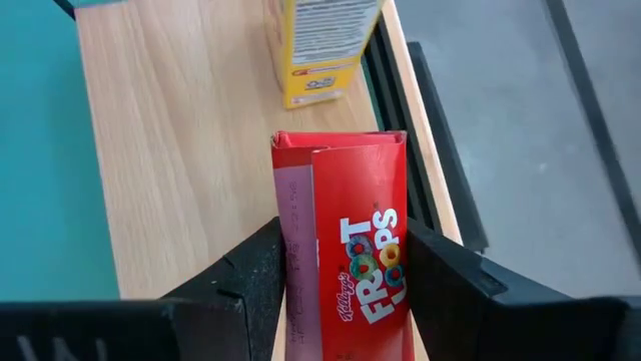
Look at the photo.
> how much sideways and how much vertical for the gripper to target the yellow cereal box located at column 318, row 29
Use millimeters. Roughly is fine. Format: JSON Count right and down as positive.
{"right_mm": -10, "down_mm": -66}
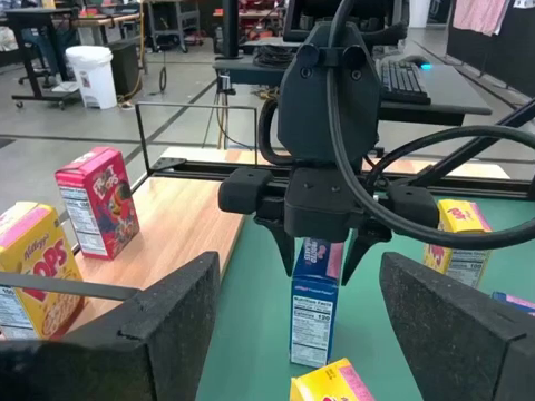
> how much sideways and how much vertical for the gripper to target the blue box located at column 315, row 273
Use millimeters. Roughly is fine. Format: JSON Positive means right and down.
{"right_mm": 31, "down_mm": 112}
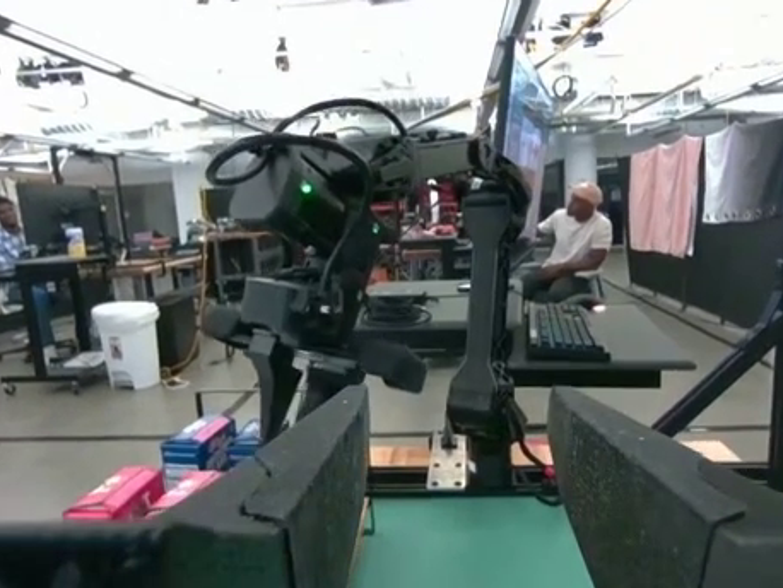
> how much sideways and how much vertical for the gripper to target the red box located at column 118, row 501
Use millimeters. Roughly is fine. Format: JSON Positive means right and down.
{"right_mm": -235, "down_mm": 225}
